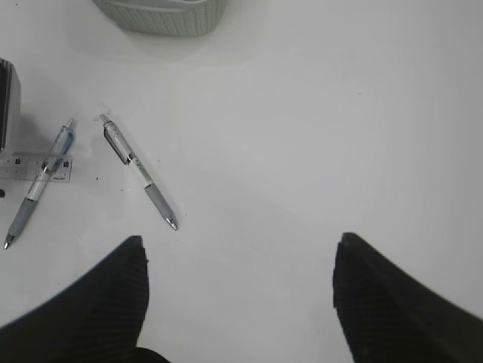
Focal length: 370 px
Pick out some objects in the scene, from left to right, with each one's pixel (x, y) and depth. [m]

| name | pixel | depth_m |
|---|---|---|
| clear plastic ruler | [16, 165] | 0.402 |
| gray and white pen | [65, 139] | 0.406 |
| gray and white pen | [112, 133] | 0.402 |

